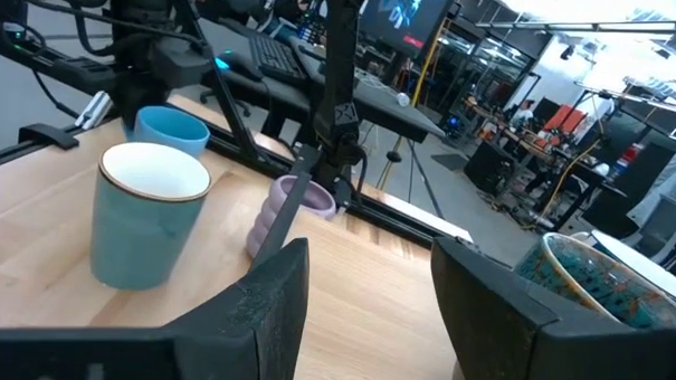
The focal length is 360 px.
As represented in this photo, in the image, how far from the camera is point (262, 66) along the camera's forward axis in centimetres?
98.1

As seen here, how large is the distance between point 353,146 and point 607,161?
4459mm

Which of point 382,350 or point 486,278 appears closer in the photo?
point 486,278

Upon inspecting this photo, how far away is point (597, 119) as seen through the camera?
4213mm

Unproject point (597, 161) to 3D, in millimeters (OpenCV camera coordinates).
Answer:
(2912, -320, 4003)

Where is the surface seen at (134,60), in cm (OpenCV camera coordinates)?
(-24.0, -15.3, 42.5)

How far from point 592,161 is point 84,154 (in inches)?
184.01

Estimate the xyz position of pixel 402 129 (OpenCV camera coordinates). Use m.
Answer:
(0.190, -0.179, 1.060)

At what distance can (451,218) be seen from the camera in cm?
316.5

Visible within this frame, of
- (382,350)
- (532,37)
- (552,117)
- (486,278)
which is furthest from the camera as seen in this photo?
(532,37)

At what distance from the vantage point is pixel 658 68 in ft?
14.710

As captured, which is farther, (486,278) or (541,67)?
(541,67)

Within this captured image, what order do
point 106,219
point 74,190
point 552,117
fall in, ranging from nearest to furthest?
point 106,219 < point 74,190 < point 552,117

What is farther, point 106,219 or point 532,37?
point 532,37

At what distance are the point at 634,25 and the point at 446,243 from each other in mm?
5896

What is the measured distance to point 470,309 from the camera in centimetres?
8.0

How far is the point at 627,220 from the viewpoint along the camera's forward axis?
373.3cm

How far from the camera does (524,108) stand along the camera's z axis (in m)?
5.110

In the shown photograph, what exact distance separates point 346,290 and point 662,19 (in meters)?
5.690

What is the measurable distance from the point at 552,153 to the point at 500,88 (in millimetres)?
1698

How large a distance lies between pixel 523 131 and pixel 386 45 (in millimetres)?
4037

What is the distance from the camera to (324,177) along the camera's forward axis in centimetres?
66.9

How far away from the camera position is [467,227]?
3.153m
